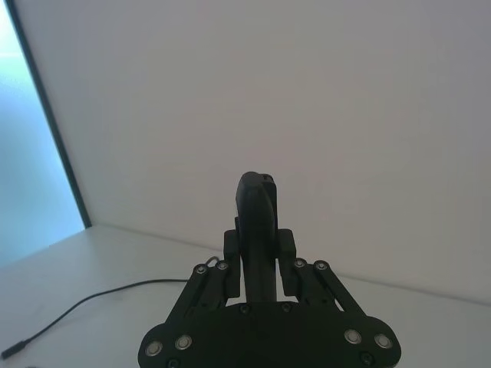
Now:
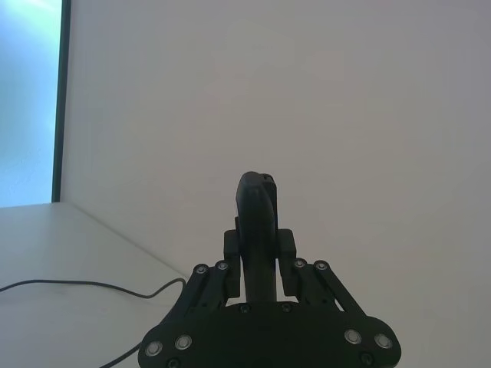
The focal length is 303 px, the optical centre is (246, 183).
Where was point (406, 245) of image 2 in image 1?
[411, 150]
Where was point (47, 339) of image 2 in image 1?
[121, 337]
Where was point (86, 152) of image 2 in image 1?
[95, 172]
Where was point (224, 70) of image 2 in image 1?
[186, 46]
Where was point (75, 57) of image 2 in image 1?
[51, 87]
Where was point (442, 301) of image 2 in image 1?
[462, 191]
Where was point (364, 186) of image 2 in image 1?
[354, 108]
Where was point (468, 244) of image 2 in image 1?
[470, 128]
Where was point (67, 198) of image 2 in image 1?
[98, 220]
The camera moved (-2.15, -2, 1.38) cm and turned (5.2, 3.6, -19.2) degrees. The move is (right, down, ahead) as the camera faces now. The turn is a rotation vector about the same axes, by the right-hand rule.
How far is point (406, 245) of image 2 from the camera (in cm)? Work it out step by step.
Match in image 1: (411, 150)
Lens distortion: small
Corrected for the turn = (411, 150) rotated by (-5.2, -3.6, 19.2) degrees = (385, 229)
Shift in x = 385 - 406 = -21 px
Pixels from centre = 385 - 246 = 139 px
Depth = (focal length · move right - pixels from centre · move ahead) / shift = (303 · (-2.15) - 139 · 1.38) / (-21) = (-651.45 - 191.82) / (-21) = -843.27 / (-21) = 40.2 cm
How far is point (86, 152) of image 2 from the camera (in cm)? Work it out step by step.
Match in image 1: (95, 172)
Lens distortion: small
Corrected for the turn = (95, 172) rotated by (-5.2, -3.6, 19.2) degrees = (80, 145)
Shift in y = 145 - 152 = -7 px, too small to triangulate
Depth ≈ 80.4 cm
